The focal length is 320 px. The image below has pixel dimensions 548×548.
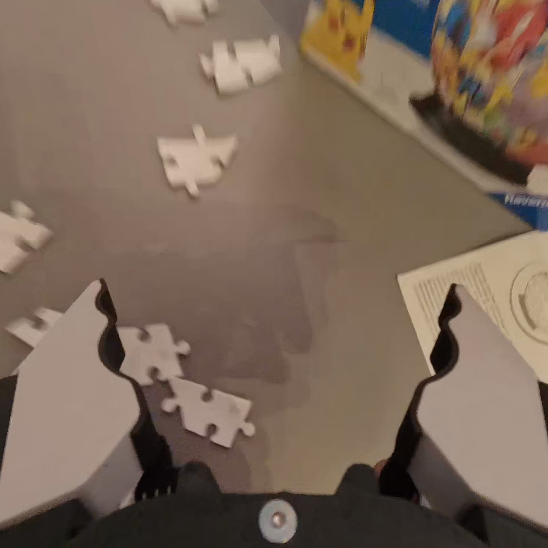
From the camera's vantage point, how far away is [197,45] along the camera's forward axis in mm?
192

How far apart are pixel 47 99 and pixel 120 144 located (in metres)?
0.04

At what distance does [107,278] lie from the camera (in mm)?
155

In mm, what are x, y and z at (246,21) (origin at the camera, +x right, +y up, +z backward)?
(-16, 145, -201)

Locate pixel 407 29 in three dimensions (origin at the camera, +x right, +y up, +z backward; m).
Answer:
(0.063, 0.112, -0.160)

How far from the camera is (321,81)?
20.2 centimetres

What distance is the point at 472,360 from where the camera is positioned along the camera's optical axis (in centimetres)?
8.3

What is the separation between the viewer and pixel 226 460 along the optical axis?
0.14 meters

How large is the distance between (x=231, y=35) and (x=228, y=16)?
13mm

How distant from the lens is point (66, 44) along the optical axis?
178 mm

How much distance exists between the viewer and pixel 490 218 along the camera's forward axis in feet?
0.66

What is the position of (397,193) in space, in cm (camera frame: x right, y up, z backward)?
(7.3, 4.6, -19.4)

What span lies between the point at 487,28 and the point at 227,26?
0.442ft

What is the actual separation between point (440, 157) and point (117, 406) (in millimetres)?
217

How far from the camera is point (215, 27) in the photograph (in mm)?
197

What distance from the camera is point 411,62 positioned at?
17.0 centimetres
